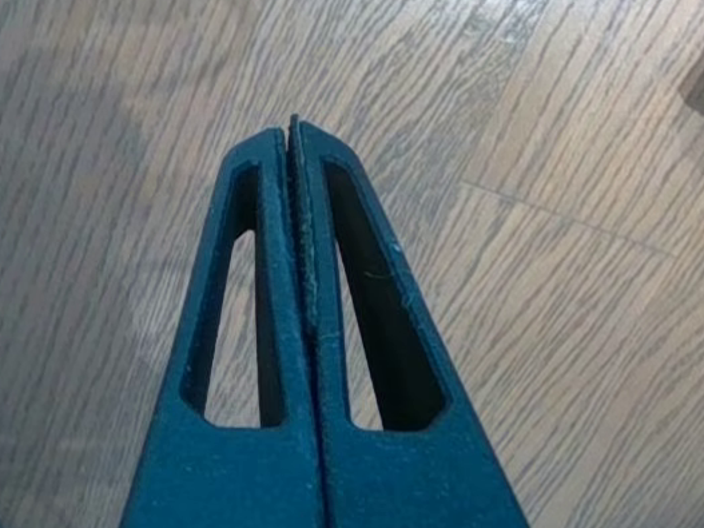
(1) The point at (492, 340) is how far from the point at (98, 268)? I need it in cm. Return JSON.
Solution: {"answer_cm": 21.8}
(2) need distance the point at (362, 19) to the point at (486, 133)
I need it in cm. Return JSON.
Solution: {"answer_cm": 8.6}
(3) If you stretched a string from the point at (426, 106) straight to the point at (500, 277), how long would it be? I need it in cm. Return JSON.
Solution: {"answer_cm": 10.4}
(4) Find the depth of the point at (500, 277). I need it in cm. Return JSON.
Solution: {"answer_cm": 47.5}
(5) From where this photo was taken, how far away is the point at (426, 106)? I need it in cm. Return JSON.
Solution: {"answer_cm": 43.0}
(6) Tell me the distance between the camera and the point at (486, 133). I need it in cm. Return JSON.
Solution: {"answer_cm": 44.0}
